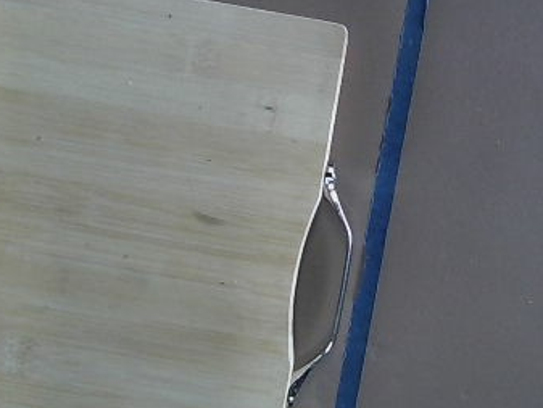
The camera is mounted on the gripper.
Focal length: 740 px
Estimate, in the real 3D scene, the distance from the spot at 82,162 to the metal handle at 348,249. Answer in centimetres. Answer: 13.2 centimetres
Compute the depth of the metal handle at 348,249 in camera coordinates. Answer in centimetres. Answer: 36.0 centimetres
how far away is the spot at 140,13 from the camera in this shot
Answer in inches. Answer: 14.0 inches
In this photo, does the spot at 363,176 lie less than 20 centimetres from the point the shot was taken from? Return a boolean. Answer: False
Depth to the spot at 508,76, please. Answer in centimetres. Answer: 34.7 centimetres
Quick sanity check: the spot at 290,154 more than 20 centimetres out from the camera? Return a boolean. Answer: True
